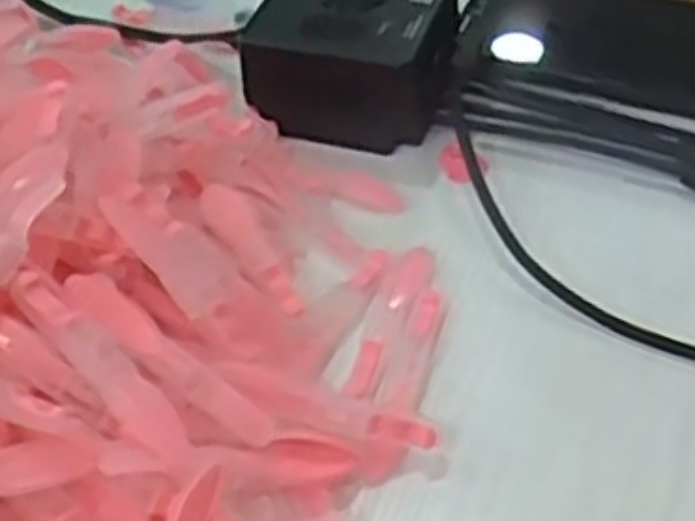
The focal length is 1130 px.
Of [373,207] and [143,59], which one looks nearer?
[373,207]

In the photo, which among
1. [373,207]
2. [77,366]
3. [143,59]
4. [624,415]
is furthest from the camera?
[143,59]

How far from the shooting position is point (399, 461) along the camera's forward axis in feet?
1.206

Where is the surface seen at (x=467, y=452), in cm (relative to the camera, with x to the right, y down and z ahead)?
(3.9, 6.3, 37.2)

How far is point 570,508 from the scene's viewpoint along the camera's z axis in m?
0.361

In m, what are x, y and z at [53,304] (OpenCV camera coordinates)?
(-0.091, 0.014, 0.355)

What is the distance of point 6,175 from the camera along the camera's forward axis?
38.9 cm

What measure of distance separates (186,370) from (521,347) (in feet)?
0.398

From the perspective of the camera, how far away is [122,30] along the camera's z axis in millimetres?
537

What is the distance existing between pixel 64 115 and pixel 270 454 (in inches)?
5.75

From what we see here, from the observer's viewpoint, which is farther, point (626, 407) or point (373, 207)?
point (373, 207)

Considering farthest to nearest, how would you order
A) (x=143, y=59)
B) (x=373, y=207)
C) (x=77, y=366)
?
(x=143, y=59)
(x=373, y=207)
(x=77, y=366)

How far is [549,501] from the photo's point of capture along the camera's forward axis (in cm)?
36.3

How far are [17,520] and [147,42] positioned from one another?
0.259 m

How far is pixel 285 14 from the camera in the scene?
0.470 meters

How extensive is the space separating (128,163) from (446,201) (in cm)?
12.7

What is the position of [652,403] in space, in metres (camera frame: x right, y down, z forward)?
(0.104, 0.049, 0.385)

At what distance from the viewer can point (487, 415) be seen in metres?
0.381

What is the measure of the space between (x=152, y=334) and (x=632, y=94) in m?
0.243

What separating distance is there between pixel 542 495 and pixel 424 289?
0.089m

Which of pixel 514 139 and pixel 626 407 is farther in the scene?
pixel 514 139

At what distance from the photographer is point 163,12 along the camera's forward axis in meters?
0.545

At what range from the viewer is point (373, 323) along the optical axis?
402 millimetres
